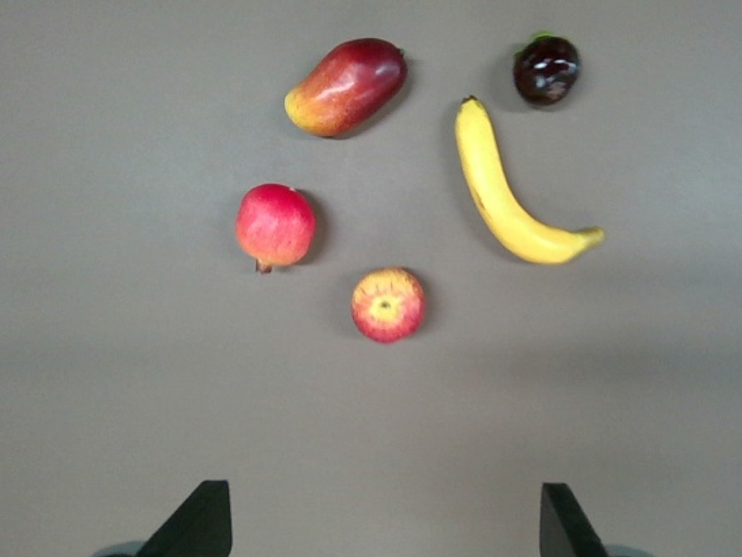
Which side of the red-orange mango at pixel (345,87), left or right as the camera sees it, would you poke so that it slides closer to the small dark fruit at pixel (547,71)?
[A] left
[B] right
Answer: A
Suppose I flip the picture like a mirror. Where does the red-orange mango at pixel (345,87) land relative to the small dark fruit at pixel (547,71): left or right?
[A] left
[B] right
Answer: B
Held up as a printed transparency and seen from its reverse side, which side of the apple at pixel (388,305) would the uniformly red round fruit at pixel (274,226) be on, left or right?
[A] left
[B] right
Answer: B
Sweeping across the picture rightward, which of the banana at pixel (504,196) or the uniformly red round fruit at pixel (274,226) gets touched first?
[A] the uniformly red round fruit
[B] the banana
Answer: A
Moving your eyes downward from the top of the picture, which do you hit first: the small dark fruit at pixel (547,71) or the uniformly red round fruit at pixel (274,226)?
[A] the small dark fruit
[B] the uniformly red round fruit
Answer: A
